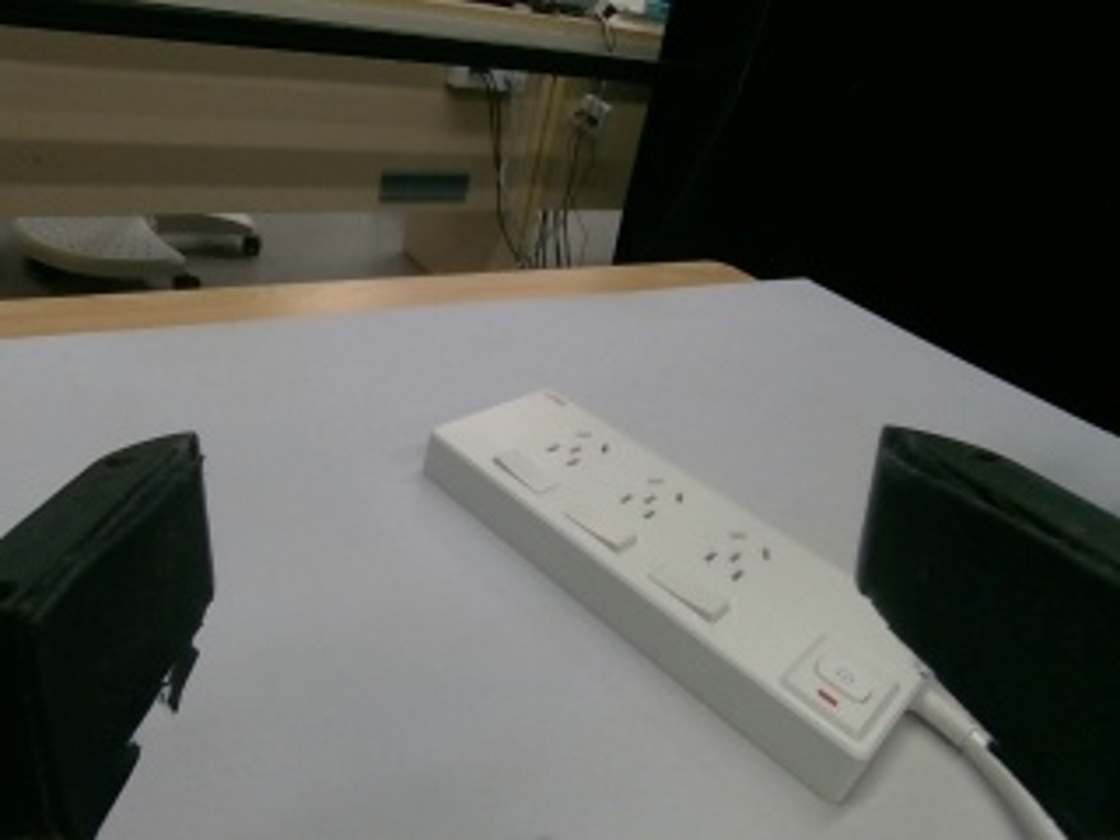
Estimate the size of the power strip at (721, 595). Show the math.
Actual size ≈ 20.8 cm
Opposite edges: (493, 410), (887, 730)
Apparent size = √((887 - 493)² + (730 - 410)²) = 508 px
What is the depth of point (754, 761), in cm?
25.8
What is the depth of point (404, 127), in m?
1.580
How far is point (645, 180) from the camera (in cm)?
159.9
